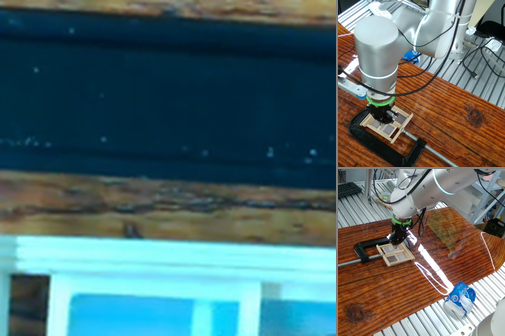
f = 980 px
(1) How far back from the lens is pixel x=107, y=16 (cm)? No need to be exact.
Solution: 28 centimetres.
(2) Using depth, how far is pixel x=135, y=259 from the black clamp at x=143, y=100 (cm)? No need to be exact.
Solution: 4 centimetres.
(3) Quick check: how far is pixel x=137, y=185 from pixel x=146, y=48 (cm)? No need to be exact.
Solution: 4 centimetres.
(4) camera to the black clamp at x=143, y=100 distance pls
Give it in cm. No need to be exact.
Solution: 28 centimetres.
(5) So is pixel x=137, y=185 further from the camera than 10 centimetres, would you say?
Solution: Yes.
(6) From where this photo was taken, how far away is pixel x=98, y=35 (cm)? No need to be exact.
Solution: 28 centimetres.
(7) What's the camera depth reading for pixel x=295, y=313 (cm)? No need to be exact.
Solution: 28 centimetres.
